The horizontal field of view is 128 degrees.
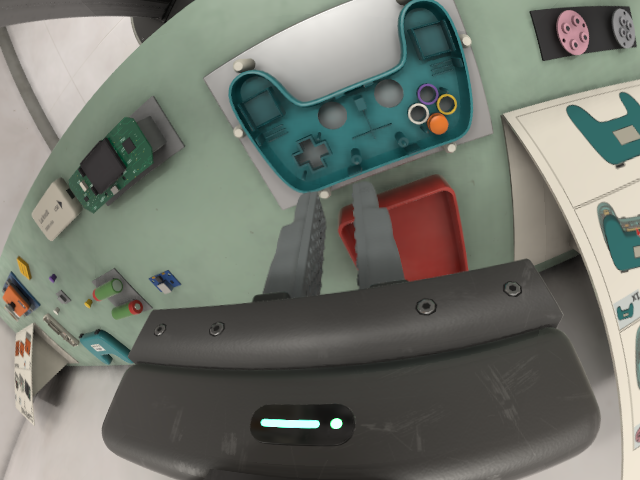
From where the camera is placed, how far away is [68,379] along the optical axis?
0.61 metres

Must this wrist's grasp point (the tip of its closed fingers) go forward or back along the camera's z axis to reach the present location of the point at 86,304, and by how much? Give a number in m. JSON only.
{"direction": "forward", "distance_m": 0.219}

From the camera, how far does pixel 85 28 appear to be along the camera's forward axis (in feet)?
2.37

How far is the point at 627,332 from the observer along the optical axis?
0.10 m

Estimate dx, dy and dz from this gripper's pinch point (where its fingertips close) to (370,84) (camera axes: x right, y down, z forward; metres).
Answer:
(0.021, -0.076, 0.006)

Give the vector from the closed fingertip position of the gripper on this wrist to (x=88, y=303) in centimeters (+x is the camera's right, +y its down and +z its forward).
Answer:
(-40.6, 12.8, 22.1)

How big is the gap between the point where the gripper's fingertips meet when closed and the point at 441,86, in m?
0.11

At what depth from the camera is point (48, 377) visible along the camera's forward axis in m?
0.53

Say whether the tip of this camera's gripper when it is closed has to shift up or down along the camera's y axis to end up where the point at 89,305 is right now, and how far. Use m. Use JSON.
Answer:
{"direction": "down", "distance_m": 0.132}

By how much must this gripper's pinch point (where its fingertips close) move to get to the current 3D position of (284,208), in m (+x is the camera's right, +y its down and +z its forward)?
(-0.041, -0.008, 0.099)

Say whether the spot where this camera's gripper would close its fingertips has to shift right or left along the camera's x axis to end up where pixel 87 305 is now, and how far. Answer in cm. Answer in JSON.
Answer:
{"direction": "left", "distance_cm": 41.0}

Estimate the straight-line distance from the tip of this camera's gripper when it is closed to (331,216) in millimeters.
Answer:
108

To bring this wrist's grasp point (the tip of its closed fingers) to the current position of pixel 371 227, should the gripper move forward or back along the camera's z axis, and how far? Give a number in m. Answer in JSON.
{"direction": "back", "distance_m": 0.044}

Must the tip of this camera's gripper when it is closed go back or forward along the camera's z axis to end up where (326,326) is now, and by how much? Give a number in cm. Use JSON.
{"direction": "back", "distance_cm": 9.1}

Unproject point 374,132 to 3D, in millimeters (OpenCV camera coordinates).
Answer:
(38, -76, 190)

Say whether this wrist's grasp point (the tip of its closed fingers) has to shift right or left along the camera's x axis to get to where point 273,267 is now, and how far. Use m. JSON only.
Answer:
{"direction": "left", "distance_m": 0.027}

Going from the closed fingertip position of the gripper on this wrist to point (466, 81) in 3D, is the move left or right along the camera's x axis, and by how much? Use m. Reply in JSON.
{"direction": "right", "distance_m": 0.087}
